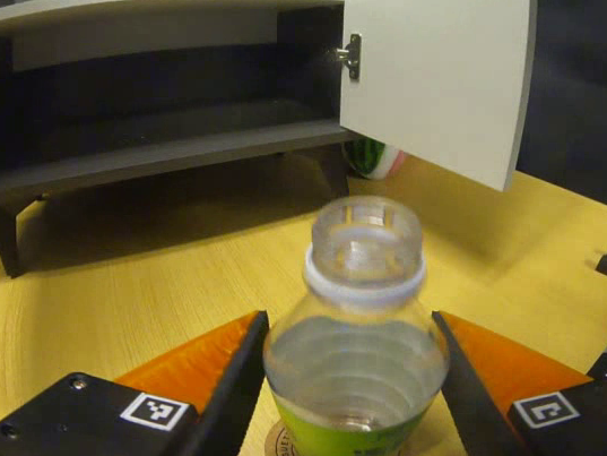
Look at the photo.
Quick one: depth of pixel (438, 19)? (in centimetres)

24.9 centimetres.

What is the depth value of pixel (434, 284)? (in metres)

0.354 metres.

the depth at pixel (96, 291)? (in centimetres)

34.0 centimetres.

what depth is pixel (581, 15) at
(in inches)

24.2 inches.

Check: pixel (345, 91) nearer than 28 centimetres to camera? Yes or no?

No.

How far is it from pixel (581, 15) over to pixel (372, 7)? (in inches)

33.9 inches.

